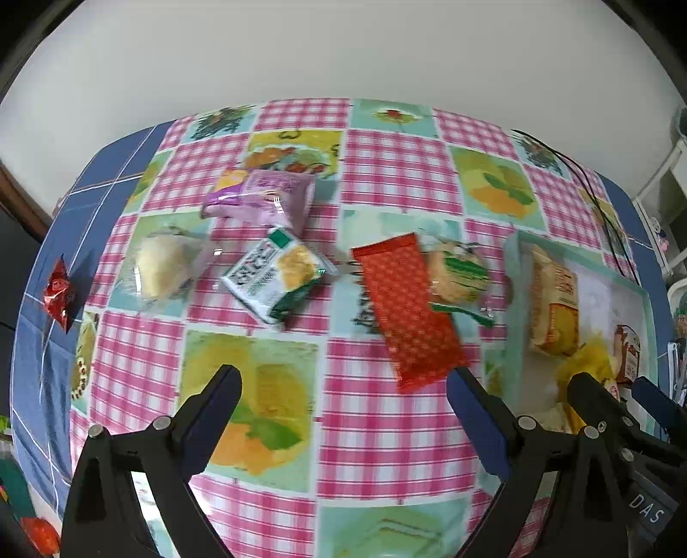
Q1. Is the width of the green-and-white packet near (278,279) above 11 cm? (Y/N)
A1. N.

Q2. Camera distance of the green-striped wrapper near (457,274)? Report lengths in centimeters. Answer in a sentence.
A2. Measured from the camera, the green-striped wrapper near (457,274) is 18.5 cm away.

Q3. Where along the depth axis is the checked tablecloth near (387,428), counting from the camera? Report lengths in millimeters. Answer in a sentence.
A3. Relative to the camera, the checked tablecloth near (387,428) sits at a depth of 169 mm.

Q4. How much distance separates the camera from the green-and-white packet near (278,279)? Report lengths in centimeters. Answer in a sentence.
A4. Relative to the camera, the green-and-white packet near (278,279) sits at a depth of 18.4 cm.

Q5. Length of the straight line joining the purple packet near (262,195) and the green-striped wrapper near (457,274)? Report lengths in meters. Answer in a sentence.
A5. The actual distance between the purple packet near (262,195) and the green-striped wrapper near (457,274) is close to 0.167 m.

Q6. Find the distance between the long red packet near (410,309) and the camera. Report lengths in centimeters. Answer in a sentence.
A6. The long red packet near (410,309) is at a depth of 19.1 cm.

